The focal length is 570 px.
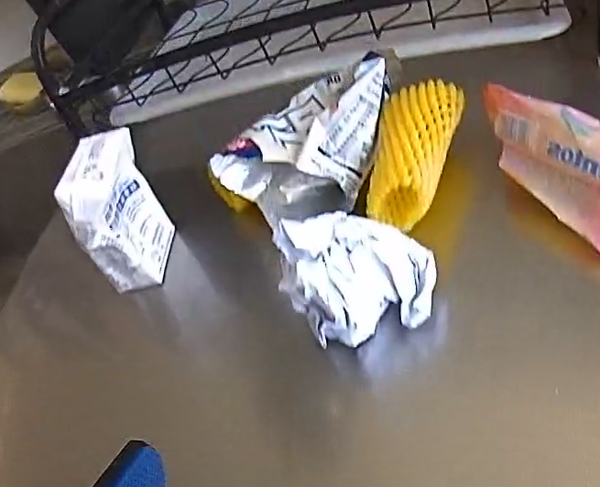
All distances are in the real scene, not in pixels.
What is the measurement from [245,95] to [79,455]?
0.306 metres

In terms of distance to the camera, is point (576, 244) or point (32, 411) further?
point (32, 411)

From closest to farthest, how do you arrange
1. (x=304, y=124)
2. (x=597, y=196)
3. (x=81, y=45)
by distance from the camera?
(x=597, y=196), (x=304, y=124), (x=81, y=45)

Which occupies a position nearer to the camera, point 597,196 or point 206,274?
point 597,196

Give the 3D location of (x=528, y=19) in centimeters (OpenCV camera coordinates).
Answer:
(14.7, -15.4, 33.7)

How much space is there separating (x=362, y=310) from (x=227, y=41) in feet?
0.710

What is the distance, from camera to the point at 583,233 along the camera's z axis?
231mm

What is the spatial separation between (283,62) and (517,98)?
0.604ft

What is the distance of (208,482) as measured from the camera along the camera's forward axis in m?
0.220

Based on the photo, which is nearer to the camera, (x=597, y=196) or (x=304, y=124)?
(x=597, y=196)

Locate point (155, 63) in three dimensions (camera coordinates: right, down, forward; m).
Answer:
(-0.104, -0.126, 0.375)

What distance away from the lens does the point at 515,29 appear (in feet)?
1.096

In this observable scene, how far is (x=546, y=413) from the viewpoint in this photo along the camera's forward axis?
18.9cm

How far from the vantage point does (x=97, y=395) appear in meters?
0.278

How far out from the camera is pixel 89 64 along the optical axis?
0.456 m

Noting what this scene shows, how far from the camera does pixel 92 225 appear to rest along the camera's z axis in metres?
0.282

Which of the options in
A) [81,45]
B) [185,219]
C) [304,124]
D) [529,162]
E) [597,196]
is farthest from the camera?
[81,45]

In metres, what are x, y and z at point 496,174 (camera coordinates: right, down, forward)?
(0.104, -0.038, 0.288)

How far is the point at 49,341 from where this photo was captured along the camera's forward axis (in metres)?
0.326

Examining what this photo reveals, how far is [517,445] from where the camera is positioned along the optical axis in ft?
0.606

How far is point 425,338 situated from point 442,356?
0.040 feet

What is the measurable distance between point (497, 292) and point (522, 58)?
8.21 inches

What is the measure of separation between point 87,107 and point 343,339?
0.337 meters
